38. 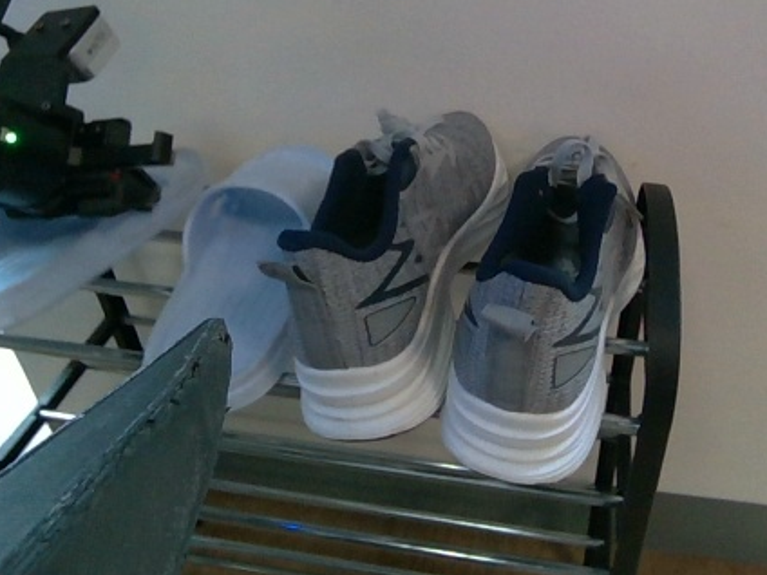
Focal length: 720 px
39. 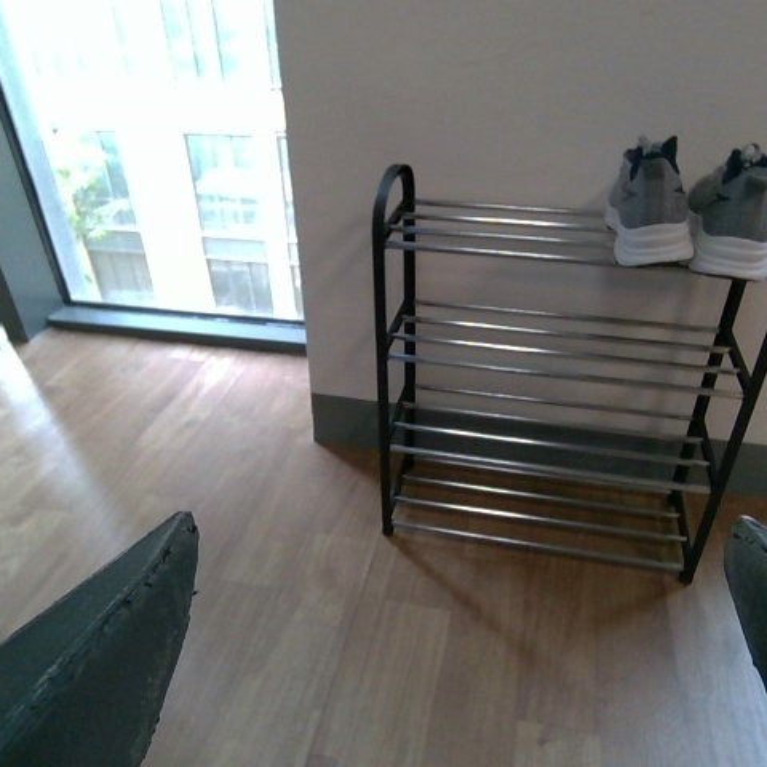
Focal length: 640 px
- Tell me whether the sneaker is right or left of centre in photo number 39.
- Right.
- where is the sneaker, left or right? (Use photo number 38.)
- Right.
